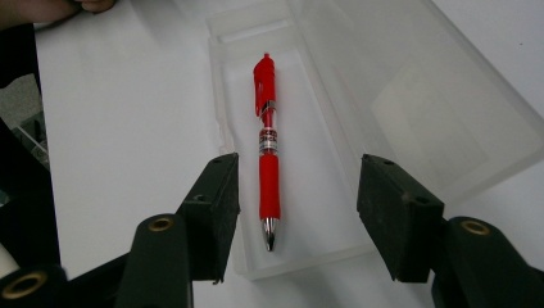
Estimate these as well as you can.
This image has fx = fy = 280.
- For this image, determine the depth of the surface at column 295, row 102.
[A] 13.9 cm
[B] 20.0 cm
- B
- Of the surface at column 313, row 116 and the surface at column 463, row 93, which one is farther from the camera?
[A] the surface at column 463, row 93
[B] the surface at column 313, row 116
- B
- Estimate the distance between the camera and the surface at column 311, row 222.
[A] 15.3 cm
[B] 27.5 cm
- A
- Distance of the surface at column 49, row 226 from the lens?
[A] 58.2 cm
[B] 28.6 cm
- B
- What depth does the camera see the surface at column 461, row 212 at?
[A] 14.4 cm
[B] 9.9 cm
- A
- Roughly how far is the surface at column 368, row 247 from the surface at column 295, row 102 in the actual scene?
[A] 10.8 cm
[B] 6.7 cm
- A
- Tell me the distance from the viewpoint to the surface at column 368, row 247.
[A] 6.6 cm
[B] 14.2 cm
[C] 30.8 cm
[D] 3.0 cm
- B
